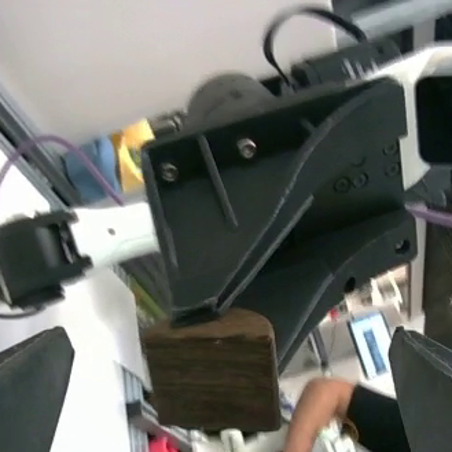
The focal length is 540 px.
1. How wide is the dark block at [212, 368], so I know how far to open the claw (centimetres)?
Approximately 4 cm.
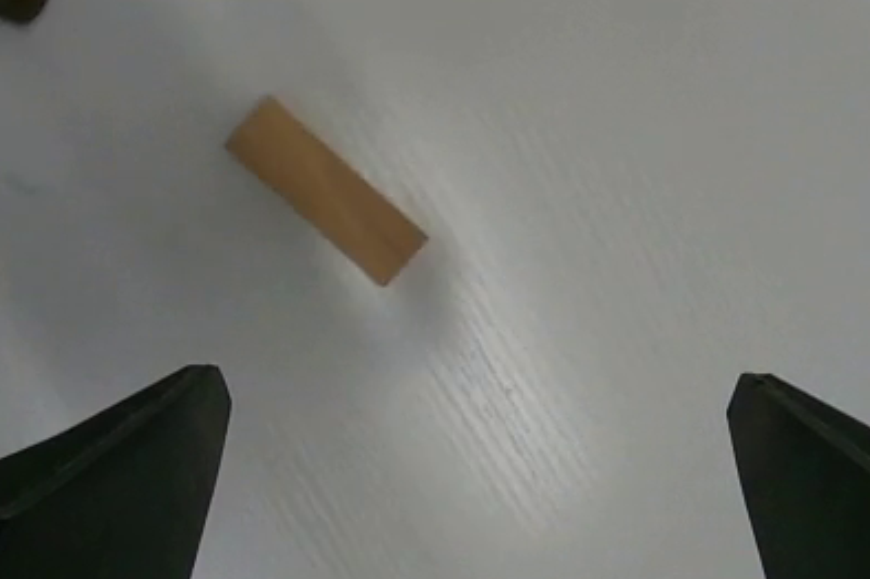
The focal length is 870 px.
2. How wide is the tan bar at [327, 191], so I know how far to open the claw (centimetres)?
Approximately 2 cm.
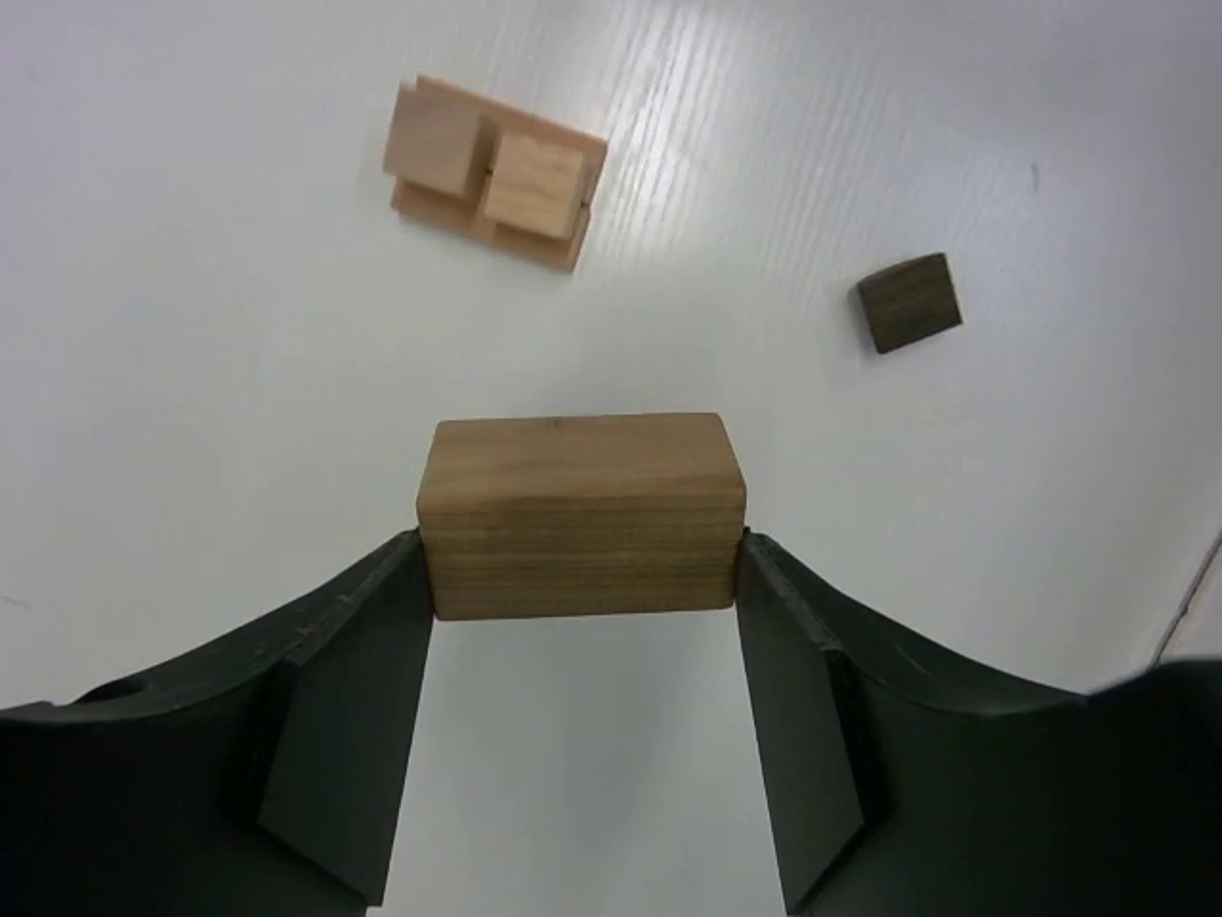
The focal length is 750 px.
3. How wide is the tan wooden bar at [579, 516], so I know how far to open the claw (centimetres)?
Approximately 4 cm.
